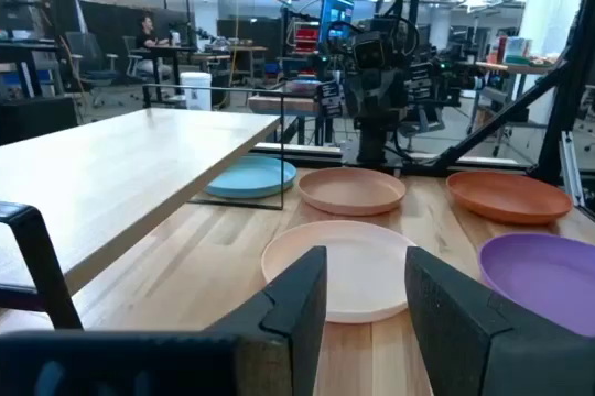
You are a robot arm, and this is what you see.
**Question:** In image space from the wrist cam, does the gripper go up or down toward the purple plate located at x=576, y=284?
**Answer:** Down.

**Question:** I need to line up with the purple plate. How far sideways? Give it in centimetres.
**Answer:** Right by 26.1 cm.

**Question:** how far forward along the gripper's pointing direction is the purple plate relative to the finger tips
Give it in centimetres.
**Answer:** 25.1 cm.

